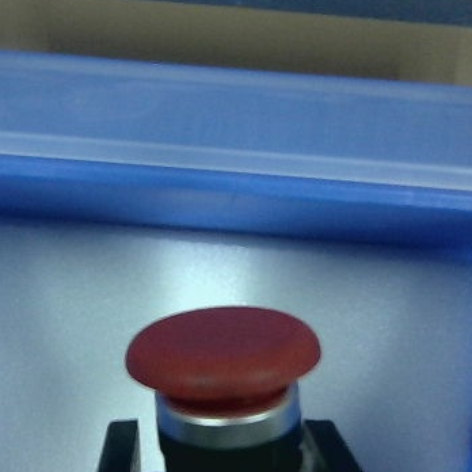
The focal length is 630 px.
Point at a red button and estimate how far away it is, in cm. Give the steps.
Position in the image: (231, 360)
Edge pixels: (126, 360), (318, 360)
Size in the image = 318 - 126 = 192 px
Physical size ~ 4.1 cm
Depth = focal length * physical size / size in the image = 630 * 4.1 / 192 = 13.5 cm
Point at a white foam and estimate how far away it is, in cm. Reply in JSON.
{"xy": [41, 303], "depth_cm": 19.8}
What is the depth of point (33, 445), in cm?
20.6
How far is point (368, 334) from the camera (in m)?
0.199
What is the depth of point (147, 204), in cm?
17.2
